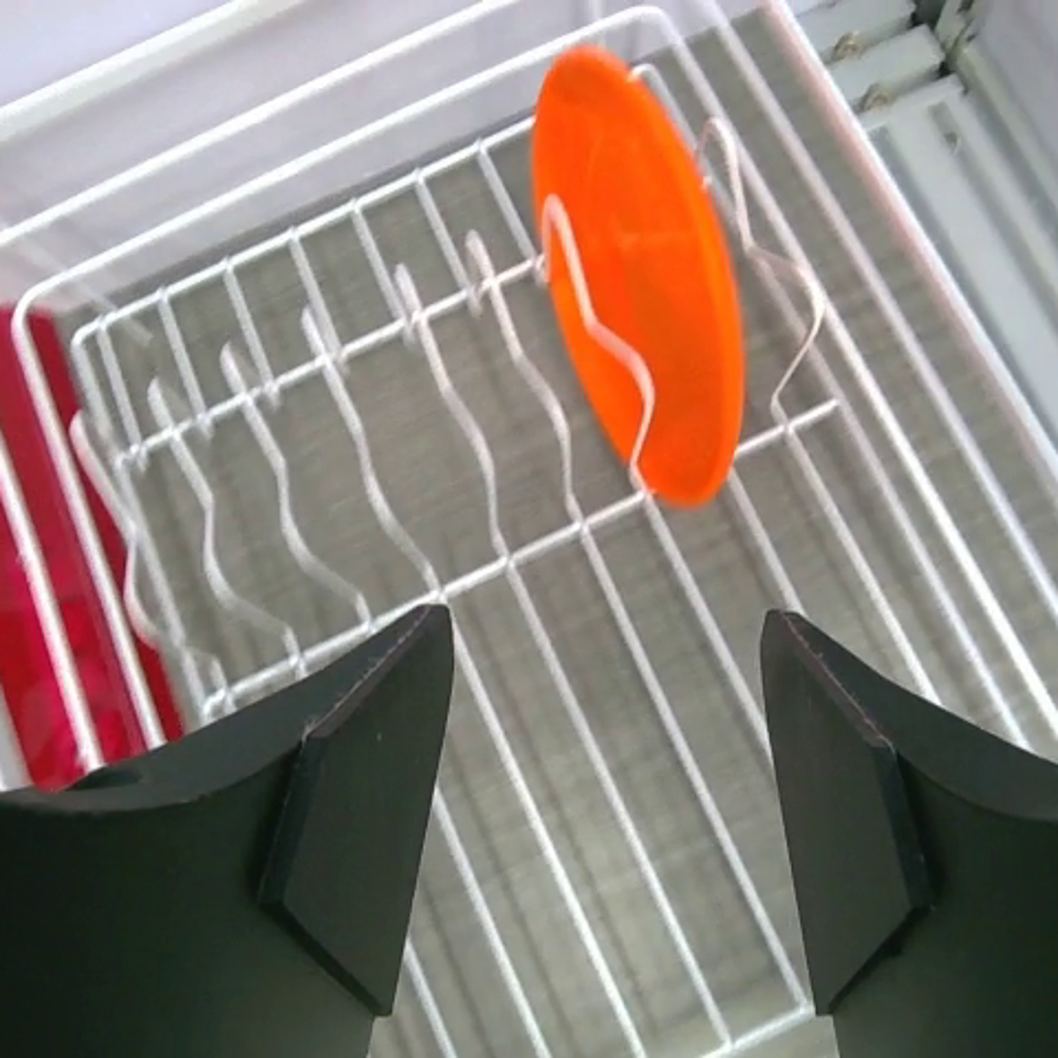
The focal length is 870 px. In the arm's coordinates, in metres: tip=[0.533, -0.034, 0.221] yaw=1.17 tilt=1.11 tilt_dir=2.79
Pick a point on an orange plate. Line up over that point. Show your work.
Orange plate: pixel (638, 287)
Where the gripper would land: (658, 689)
Gap right in the picture ≈ 0.000 m
Gap up in the picture ≈ 0.121 m
Picture right, in the arm's axes = (cos(yaw), sin(yaw)) = (cos(1.17), sin(1.17)) = (0.390, 0.921)
Picture up, in the arm's axes = (-sin(yaw), cos(yaw)) = (-0.921, 0.390)
Move = gap right × picture right + gap up × picture up = 0.000 × (0.390, 0.921) + 0.121 × (-0.921, 0.390) = (-0.111, 0.047) m
New position = tip + move = (0.533, -0.034) + (-0.111, 0.047) = (0.422, 0.013) m
Distance to move = √((-0.111)² + 0.047²) = 0.121 m
Lined up before moving (within 0.02 m)? 0.121 ≥ 0.02, so no
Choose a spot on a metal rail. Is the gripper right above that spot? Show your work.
Metal rail: pixel (964, 188)
Where the gripper would land: (658, 689)
Gap right in the picture ≈ 0.139 m
Gap up in the picture ≈ 0.223 m
Picture right, in the arm's axes = (cos(yaw), sin(yaw)) = (cos(1.17), sin(1.17)) = (0.390, 0.921)
Picture up, in the arm's axes = (-sin(yaw), cos(yaw)) = (-0.921, 0.390)
Move = gap right × picture right + gap up × picture up = 0.139 × (0.390, 0.921) + 0.223 × (-0.921, 0.390) = (-0.151, 0.215) m
New position = tip + move = (0.533, -0.034) + (-0.151, 0.215) = (0.382, 0.181) m
Distance to move = √((-0.151)² + 0.215²) = 0.263 m
Lined up (within 0.02 m)? 0.263 ≥ 0.02, so no
